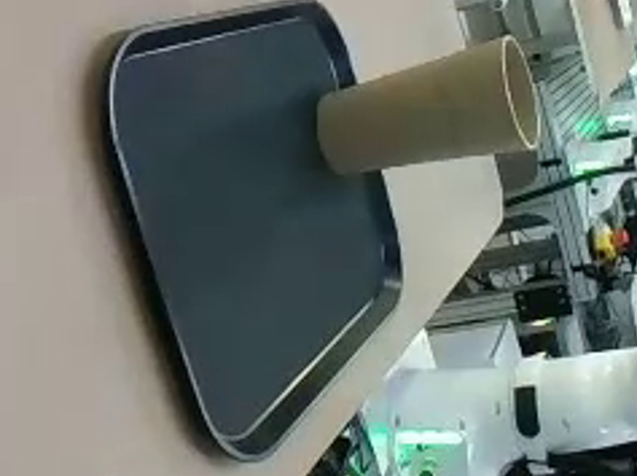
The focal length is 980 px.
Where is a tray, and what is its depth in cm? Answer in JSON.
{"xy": [275, 259], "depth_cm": 64.9}
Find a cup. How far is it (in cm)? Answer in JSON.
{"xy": [460, 106], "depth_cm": 69.1}
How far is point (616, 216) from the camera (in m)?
2.64
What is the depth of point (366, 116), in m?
0.72
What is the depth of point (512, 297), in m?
2.78
